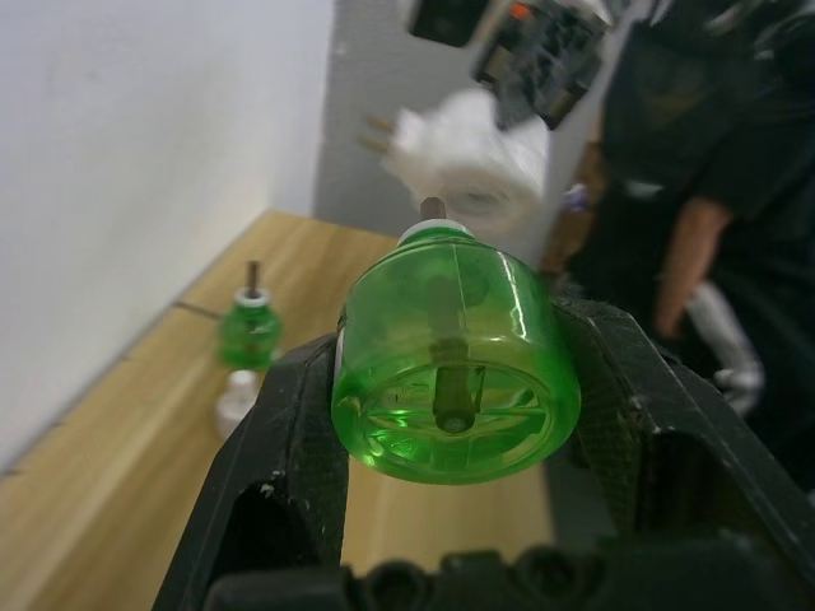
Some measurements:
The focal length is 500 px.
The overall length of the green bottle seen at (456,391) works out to 54 millimetres.
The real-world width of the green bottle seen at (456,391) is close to 37 millimetres.
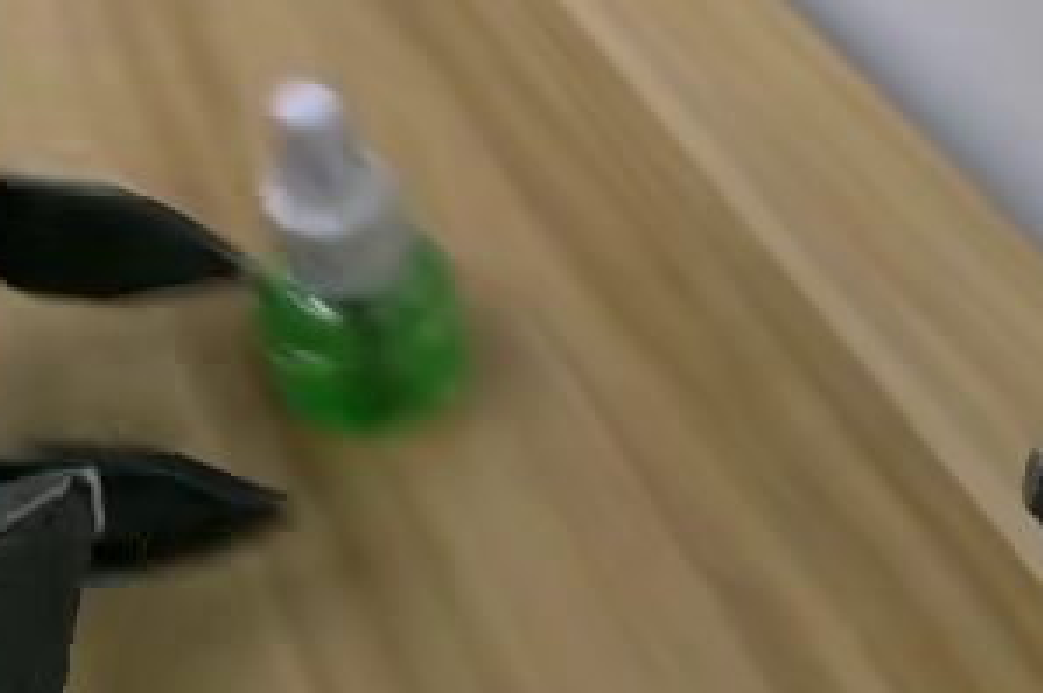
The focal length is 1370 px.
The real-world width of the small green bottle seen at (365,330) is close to 37 millimetres.
